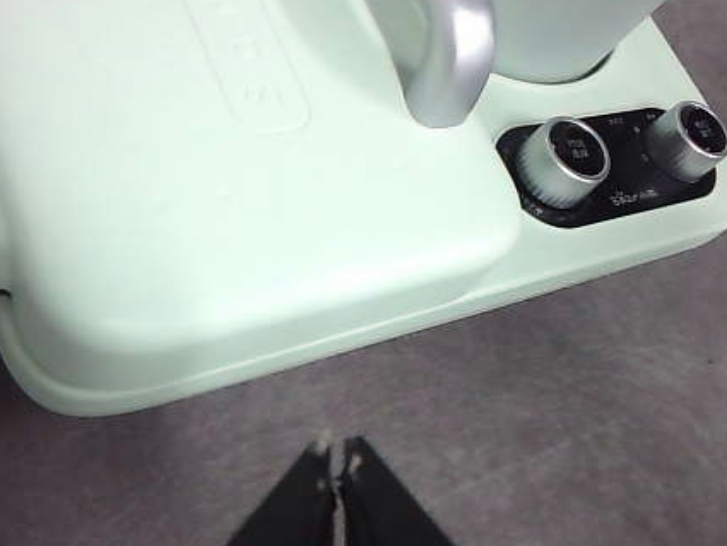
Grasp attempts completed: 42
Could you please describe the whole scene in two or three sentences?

A pale mint-green appliance with a smooth, rounded cover sits on a mottled dark grey-brown surface. At the upper right there are a silvery handle, part of a rounded pale vessel, and two knobs on a black panel. The dark tips of a gripper are visible at the bottom of the view.

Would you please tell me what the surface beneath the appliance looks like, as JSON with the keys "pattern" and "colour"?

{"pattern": "mottled", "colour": "dark grey-brown"}

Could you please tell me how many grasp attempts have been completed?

42 grasp attempts

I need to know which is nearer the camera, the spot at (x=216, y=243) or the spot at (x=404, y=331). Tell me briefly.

The spot at (x=216, y=243), by the look of it.

